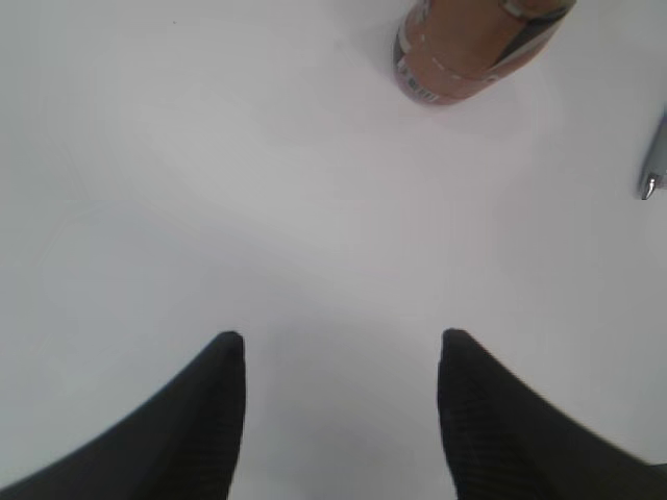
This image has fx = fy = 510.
**Question:** how much further forward from the fingertips to the bottle
I need it in cm. Number only.
**Answer:** 13.6

**Question:** Determine the left-right offset of the bottle from the fingertips. I need it in cm.
**Answer:** right: 4.9

**Question:** In the gripper's frame of reference, is the bottle up or down from the jaws' axis, and how much (cm)?
**Answer:** up: 6.8

